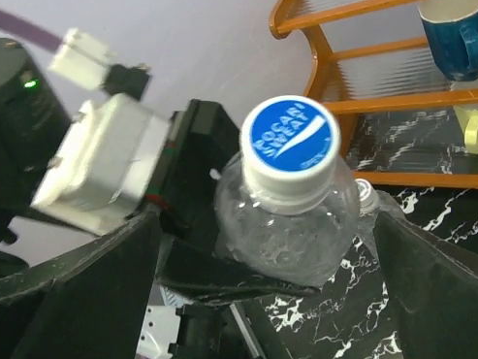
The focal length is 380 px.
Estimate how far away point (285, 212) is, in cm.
12.3
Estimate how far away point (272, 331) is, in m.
0.60
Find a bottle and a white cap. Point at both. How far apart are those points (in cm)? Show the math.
Bottle: pixel (287, 197), depth: about 11.4 cm
White cap: pixel (289, 144), depth: about 10.8 cm
Gap across the image: about 1.6 cm
Depth gap = 11.4 - 10.8 = 0.6 cm
Straight-line distance = sqrt(gap across the image^2 + depth gap^2) = sqrt(1.6^2 + 0.6^2) = 1.7 cm
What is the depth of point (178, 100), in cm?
67.5
